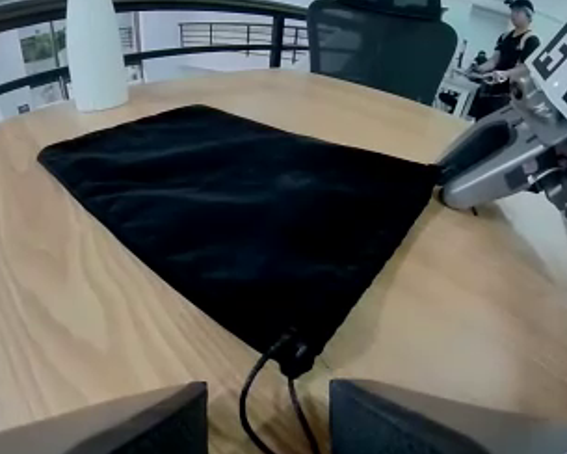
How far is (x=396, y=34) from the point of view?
0.826 m

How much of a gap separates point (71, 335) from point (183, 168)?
0.162 m

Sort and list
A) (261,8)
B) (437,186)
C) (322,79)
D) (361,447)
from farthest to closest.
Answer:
(261,8), (322,79), (437,186), (361,447)

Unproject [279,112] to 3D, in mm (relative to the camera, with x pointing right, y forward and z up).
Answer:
(-5, 425, 179)

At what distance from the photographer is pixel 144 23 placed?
496.1 centimetres

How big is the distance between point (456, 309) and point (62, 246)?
0.250m

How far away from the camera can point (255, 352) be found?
116 mm

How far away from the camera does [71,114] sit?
0.377 m

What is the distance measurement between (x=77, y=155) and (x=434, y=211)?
1.145ft

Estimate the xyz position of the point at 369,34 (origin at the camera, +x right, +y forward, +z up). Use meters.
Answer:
(0.292, 0.842, 0.653)

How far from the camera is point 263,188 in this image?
21.7cm

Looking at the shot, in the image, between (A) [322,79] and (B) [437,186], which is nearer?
(B) [437,186]

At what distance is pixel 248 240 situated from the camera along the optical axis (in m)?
0.167

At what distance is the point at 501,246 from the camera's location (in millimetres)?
209

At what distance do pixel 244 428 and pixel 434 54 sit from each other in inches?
44.20

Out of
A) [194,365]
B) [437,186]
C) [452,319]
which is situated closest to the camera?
[194,365]

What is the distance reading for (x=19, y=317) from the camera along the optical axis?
0.356ft

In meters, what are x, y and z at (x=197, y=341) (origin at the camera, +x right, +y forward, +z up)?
(-0.039, 0.118, -0.052)

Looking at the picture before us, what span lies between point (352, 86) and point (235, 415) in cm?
80.9

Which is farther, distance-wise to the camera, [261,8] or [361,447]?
[261,8]

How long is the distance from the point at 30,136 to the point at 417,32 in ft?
3.574

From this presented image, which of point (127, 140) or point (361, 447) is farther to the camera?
point (127, 140)

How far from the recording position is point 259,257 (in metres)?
0.157
